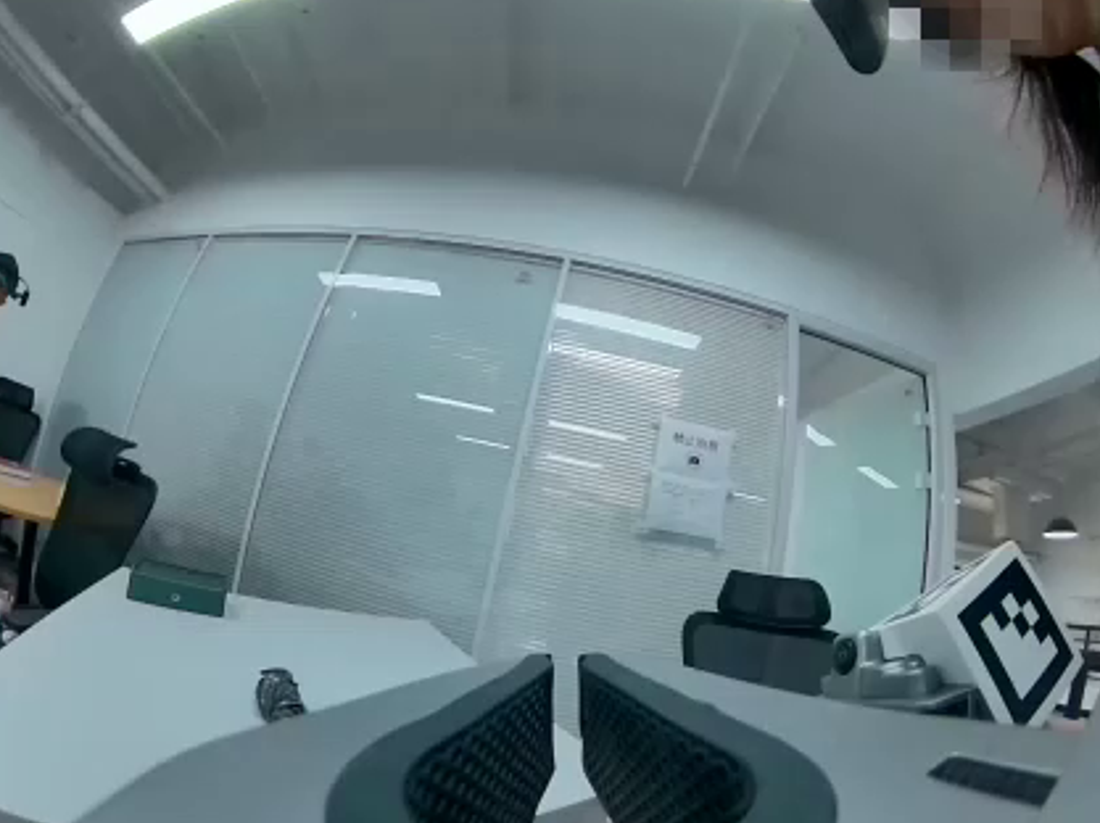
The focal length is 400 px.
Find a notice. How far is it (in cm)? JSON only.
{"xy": [695, 491], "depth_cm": 152.0}
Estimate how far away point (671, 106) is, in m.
1.829
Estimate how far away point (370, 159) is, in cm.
177.1
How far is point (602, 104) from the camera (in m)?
1.841
